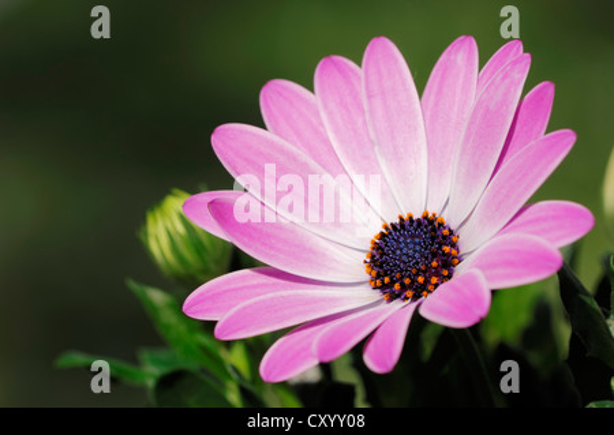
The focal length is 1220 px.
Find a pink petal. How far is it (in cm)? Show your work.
Pixel: (448, 113)
Edges: (431, 210), (460, 37)
Apparent size = √((460 - 431)² + (210 - 37)²) = 175 px
Real size ≈ 2.4 cm
Depth = focal length · real size / apparent size = 1220 · 2.4 / 175 = 16.7 cm
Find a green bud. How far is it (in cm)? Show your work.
Pixel: (183, 243)
Edges: (150, 209), (214, 276)
Apparent size = √((214 - 150)² + (276 - 209)²) = 93 px
Real size ≈ 1.4 cm
Depth = focal length · real size / apparent size = 1220 · 1.4 / 93 = 18.4 cm
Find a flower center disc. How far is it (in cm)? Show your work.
Pixel: (412, 257)
Edges: (371, 285), (450, 229)
Apparent size = √((450 - 371)² + (285 - 229)²) = 97 px
Real size ≈ 1.5 cm
Depth = focal length · real size / apparent size = 1220 · 1.5 / 97 = 18.9 cm
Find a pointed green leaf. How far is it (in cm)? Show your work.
Pixel: (113, 367)
Edges: (60, 356), (154, 378)
Apparent size = √((154 - 60)² + (378 - 356)²) = 97 px
Real size ≈ 1.5 cm
Depth = focal length · real size / apparent size = 1220 · 1.5 / 97 = 18.9 cm
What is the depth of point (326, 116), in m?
0.174
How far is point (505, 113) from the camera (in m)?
0.158
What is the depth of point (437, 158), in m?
0.176
